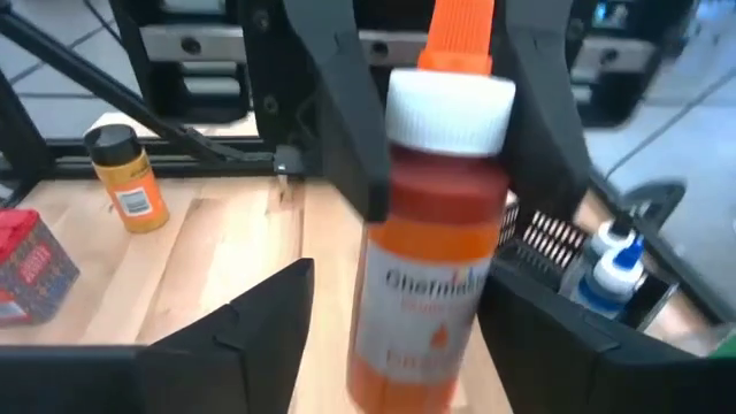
> Which side of the frame should the arm head for if it wants to touch the black basket located at (x=541, y=245): left or right?
[1] left [2] right
2
> Is the part of the black basket located at (x=541, y=245) lost if only the left half of the frame is kept?
[1] yes [2] no
1
